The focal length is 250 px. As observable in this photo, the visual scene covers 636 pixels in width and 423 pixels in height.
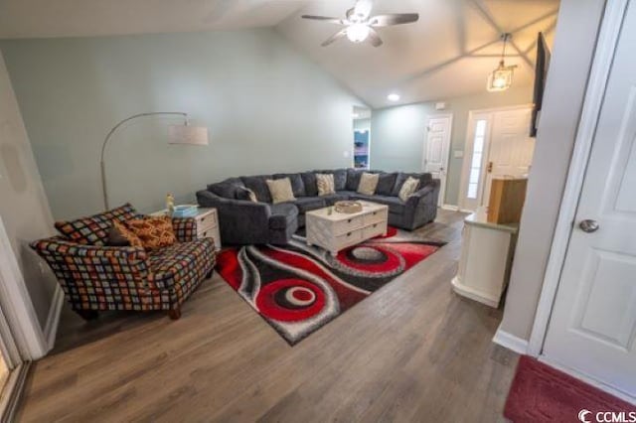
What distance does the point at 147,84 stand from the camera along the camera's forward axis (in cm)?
316

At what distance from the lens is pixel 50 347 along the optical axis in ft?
5.60

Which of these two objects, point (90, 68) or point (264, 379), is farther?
point (90, 68)

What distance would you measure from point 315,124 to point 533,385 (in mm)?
4884

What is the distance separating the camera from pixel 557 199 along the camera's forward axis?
1.37m

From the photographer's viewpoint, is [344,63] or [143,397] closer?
[143,397]

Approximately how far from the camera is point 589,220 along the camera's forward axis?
1.29 metres

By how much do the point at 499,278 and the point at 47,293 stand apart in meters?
3.60

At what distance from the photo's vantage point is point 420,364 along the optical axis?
1.52 meters

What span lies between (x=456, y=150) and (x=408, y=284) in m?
3.82

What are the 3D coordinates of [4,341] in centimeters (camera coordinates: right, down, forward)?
(-188, 78, 150)

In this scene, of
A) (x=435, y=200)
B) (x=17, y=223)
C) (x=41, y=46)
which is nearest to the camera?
(x=17, y=223)

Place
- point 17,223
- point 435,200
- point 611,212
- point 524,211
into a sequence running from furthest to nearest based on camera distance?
1. point 435,200
2. point 17,223
3. point 524,211
4. point 611,212

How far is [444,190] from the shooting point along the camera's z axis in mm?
5379

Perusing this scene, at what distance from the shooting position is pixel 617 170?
47.7 inches

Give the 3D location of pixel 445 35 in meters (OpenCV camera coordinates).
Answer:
(1.70, -2.35, 3.35)

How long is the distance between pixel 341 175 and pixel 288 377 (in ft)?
14.0

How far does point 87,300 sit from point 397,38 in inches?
182

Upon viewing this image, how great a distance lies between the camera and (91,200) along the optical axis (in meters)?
2.92

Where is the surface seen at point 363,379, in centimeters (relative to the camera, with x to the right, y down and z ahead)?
(26, 96, 143)

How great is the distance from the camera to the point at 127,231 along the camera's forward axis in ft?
6.88

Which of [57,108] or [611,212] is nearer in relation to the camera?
[611,212]

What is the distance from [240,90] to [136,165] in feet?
6.34
